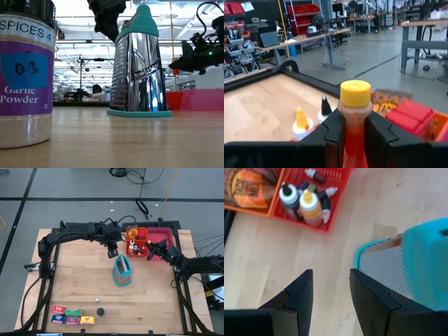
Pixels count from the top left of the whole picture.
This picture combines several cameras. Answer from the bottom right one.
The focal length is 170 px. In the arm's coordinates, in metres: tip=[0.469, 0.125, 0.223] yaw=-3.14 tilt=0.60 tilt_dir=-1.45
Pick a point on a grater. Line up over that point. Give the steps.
Grater: at (428, 272)
Where the gripper would land: (329, 282)
Gap right in the image ≈ 0.070 m
Gap up in the image ≈ 0.002 m
Image right, in the arm's axes = (cos(yaw), sin(yaw)) = (cos(-3.14), sin(-3.14)) = (-1.000, -0.002)
Image up, in the arm's axes = (-sin(yaw), cos(yaw)) = (0.002, -1.000)
Move = gap right * image right + gap up * image up = 0.070 * (-1.000, -0.002) + 0.002 * (0.002, -1.000) = (-0.070, -0.002) m
Goal = tip + move = (0.469, 0.125) + (-0.070, -0.002) = (0.399, 0.123) m
Length of the move = sqrt((-0.070)^2 + (-0.002)^2) = 0.070 m
Already lined up (within 0.02 m)? 0.070 >= 0.02, so no
